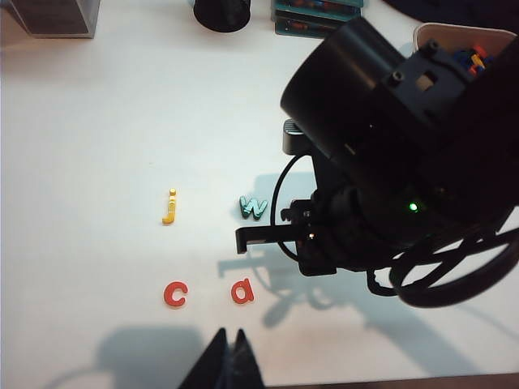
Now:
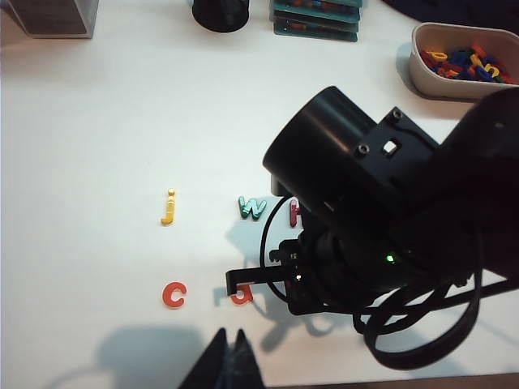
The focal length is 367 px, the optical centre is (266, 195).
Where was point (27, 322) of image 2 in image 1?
[27, 321]
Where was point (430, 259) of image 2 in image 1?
on the gripper
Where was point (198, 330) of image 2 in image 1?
[198, 330]
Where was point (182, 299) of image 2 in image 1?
[183, 298]
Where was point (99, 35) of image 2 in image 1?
[100, 34]
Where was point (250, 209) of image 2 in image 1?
[252, 209]
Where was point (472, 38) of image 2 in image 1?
[473, 38]
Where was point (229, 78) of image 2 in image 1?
[230, 77]
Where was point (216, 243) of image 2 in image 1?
[217, 243]
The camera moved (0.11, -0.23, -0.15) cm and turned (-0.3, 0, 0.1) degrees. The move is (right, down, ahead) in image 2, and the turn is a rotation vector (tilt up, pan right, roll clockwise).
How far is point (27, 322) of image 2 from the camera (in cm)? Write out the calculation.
Match in image 1: (27, 321)
Lens distortion: small
Corrected for the turn = (27, 321) rotated by (0.3, 0, -0.1) degrees = (28, 319)
Disparity in y = 319 - 322 = -3 px, too small to triangulate
Depth ≈ 34.3 cm
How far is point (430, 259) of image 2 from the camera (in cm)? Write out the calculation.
Match in image 1: it moves with the camera, so can't triangulate
Depth ≈ 15.7 cm
